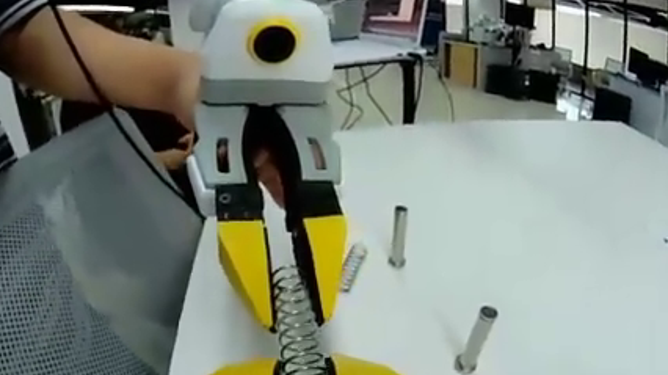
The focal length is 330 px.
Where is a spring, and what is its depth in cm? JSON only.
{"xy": [301, 360], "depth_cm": 12.2}
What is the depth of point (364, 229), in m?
0.349
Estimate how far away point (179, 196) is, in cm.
38.1
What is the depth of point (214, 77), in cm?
16.8
